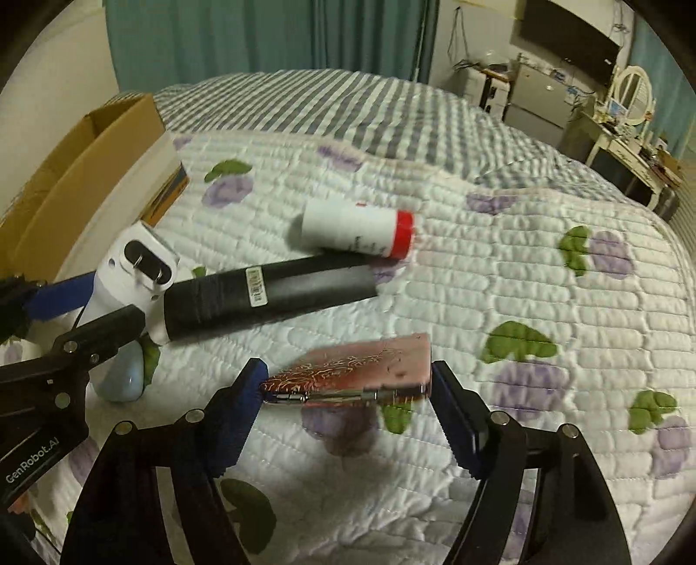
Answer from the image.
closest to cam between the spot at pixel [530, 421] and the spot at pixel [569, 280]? The spot at pixel [530, 421].
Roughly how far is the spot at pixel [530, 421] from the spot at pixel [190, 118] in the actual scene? About 52.5 centimeters.
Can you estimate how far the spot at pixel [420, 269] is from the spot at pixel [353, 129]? About 16.1 centimeters.
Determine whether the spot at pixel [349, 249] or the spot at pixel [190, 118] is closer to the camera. The spot at pixel [349, 249].
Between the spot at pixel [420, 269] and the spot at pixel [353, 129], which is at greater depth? The spot at pixel [353, 129].
